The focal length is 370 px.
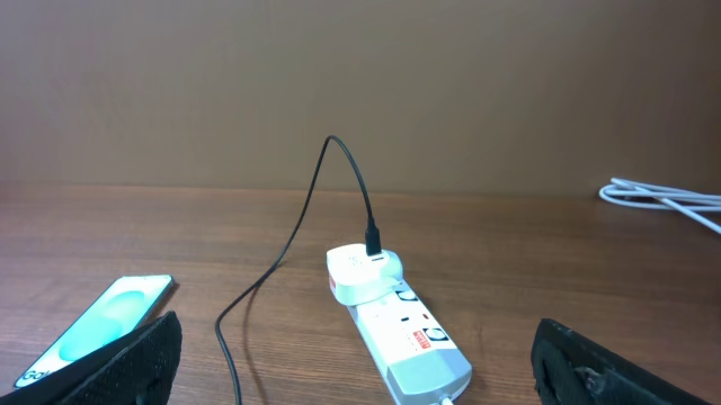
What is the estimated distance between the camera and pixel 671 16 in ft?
1.60

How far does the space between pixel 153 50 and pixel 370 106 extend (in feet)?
1.20

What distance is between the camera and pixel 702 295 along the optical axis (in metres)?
0.38

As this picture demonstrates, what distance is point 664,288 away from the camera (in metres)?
0.39

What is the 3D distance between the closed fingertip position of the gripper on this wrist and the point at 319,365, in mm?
247

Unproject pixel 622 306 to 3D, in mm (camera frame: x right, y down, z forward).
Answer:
(271, 107, 369)

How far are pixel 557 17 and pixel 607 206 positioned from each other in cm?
29.8

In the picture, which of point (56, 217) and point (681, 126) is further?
point (56, 217)

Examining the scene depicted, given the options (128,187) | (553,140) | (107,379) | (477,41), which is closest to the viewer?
(107,379)

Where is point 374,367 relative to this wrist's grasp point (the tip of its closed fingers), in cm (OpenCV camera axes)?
(1.5, 10.7, 21.6)

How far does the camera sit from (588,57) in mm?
520

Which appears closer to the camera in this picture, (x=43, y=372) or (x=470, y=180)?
(x=43, y=372)

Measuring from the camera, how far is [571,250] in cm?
46.4

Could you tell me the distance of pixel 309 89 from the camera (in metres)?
0.59

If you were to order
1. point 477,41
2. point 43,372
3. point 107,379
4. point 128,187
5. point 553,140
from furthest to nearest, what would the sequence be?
point 128,187 > point 553,140 > point 477,41 > point 43,372 > point 107,379

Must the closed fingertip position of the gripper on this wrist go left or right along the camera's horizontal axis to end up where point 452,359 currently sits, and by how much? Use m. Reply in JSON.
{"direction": "right", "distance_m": 0.076}

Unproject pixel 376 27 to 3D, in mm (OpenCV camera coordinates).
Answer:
(30, -256, 537)

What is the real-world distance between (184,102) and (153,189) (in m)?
0.18

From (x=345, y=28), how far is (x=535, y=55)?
281mm

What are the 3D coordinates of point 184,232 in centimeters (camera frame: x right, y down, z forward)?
(-25.3, 4.5, 53.4)

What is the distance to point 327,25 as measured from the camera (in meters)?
0.54

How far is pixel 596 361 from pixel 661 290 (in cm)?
42.9

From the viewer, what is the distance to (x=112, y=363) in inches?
2.71

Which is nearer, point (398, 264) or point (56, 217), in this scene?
point (398, 264)

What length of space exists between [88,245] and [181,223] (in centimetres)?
12.2

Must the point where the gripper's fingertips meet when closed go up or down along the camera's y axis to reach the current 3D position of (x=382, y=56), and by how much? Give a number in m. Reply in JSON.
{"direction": "up", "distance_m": 0.255}

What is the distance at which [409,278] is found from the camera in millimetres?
422
